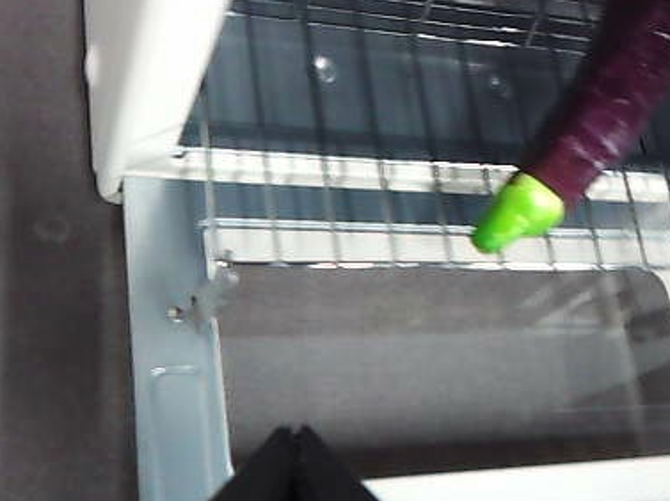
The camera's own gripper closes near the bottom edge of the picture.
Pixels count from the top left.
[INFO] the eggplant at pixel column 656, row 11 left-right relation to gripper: Right
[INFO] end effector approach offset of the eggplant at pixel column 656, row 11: 0.236m
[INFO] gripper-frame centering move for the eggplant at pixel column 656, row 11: 0.144m to the right and 0.063m up
